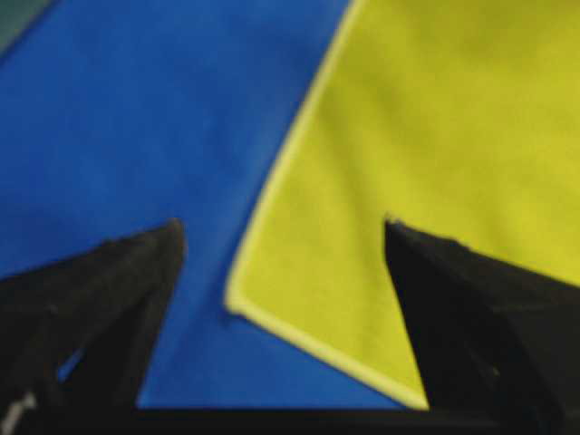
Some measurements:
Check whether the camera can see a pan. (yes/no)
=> No
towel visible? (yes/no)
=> Yes
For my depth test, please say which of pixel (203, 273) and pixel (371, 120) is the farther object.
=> Pixel (371, 120)
